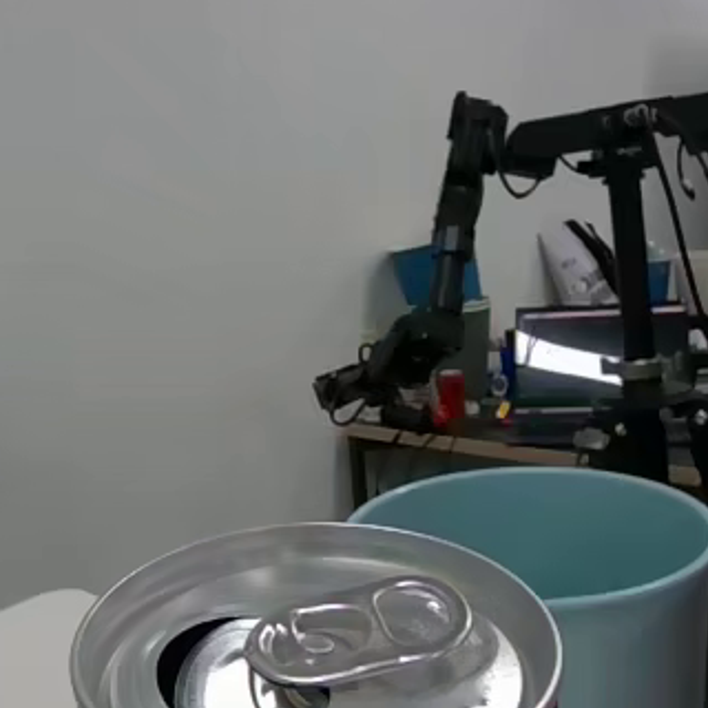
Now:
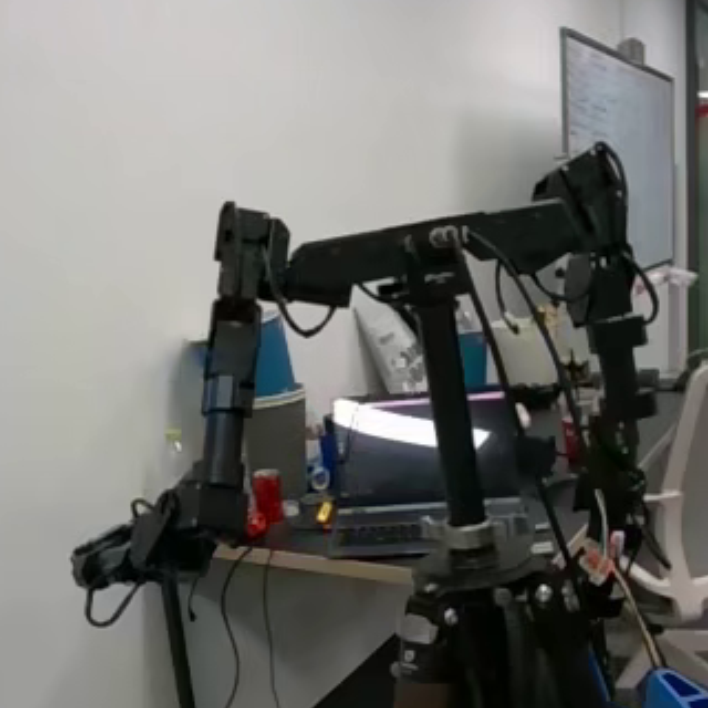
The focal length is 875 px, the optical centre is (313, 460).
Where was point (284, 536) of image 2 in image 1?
[465, 428]
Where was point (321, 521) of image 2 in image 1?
[500, 417]
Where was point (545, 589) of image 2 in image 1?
[702, 414]
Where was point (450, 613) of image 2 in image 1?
[620, 427]
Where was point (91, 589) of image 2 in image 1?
[332, 408]
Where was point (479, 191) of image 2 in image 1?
hidden
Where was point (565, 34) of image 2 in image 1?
out of view
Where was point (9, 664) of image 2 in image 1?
[224, 519]
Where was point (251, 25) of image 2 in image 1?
out of view
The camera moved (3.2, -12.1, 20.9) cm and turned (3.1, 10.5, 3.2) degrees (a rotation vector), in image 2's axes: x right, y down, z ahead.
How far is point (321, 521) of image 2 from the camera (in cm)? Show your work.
Same point in image 1: (500, 417)
Lens distortion: small
Without the rotation = (500, 417) rotated by (-3.1, -10.5, -3.2) degrees = (335, 459)
Disparity in y = 459 - 521 = -62 px
Pixels from centre = 459 - 460 = -1 px
Depth = (focal length × move down - pixels from centre × move ahead) / disparity = (875 × (-12.1) - (-1) × 20.9) / (-62) = (-10587.5 - (-20.9)) / (-62) = -10566.6 / (-62) = 170.4 cm
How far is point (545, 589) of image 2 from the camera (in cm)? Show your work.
Same point in image 1: (702, 414)
Lens distortion: small
Without the rotation = (702, 414) rotated by (-3.1, -10.5, -3.2) degrees = (520, 447)
Disparity in y = 447 - 589 = -142 px
Pixels from centre = 447 - 460 = -13 px
Depth = (focal length × move down - pixels from centre × move ahead) / disparity = (875 × (-12.1) - (-13) × 20.9) / (-142) = (-10587.5 - (-271.7)) / (-142) = -10315.8 / (-142) = 72.6 cm
